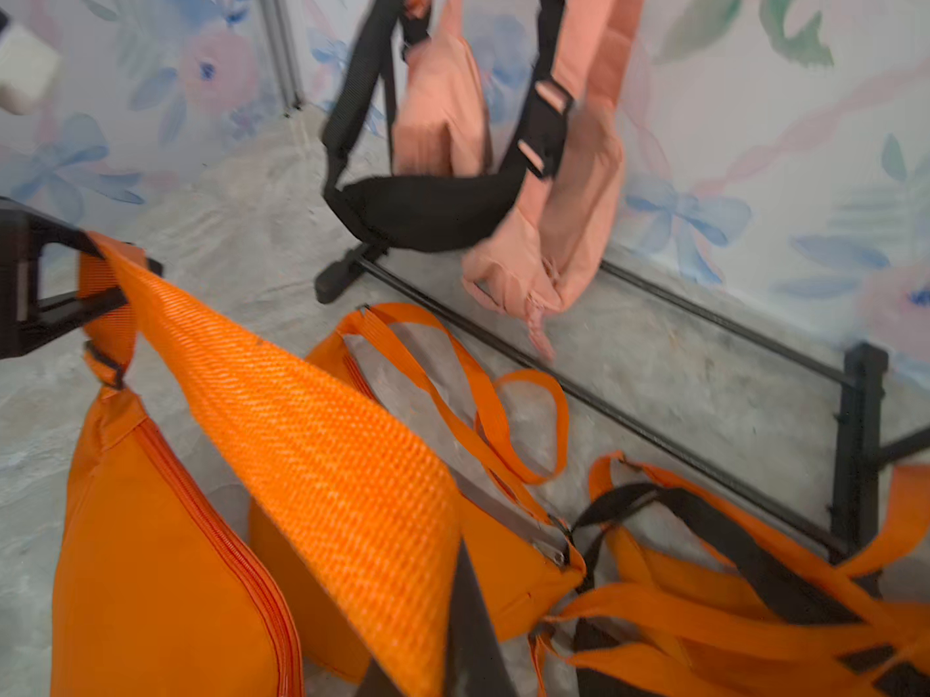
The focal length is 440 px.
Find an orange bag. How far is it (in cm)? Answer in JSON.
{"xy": [523, 579], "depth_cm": 35.2}
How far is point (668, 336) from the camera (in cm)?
55.6
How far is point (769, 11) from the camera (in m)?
0.415
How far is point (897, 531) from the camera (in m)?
0.346
